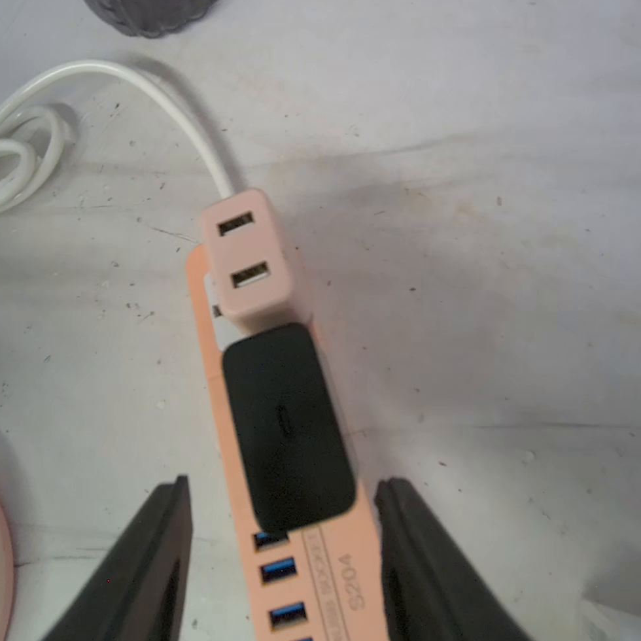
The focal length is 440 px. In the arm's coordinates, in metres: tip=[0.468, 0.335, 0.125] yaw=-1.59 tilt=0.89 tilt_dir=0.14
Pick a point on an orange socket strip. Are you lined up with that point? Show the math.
Orange socket strip: pixel (335, 551)
Spot straight below the gripper: (295, 498)
Gap right in the picture ≈ 0.006 m
Gap up in the picture ≈ -0.018 m
Picture right, in the arm's axes = (cos(yaw), sin(yaw)) = (cos(-1.59), sin(-1.59)) = (-0.019, -1.000)
Picture up, in the arm's axes = (-sin(yaw), cos(yaw)) = (1.000, -0.019)
Move = gap right · picture right + gap up · picture up = 0.006 · (-0.019, -1.000) + (-0.018) · (1.000, -0.019) = (-0.018, -0.006) m
Target = tip + move = (0.468, 0.335) + (-0.018, -0.006) = (0.450, 0.329) m
Distance to move = √((-0.018)² + (-0.006)²) = 0.019 m
Lined up (within 0.02 m)? 0.019 < 0.02, so yes
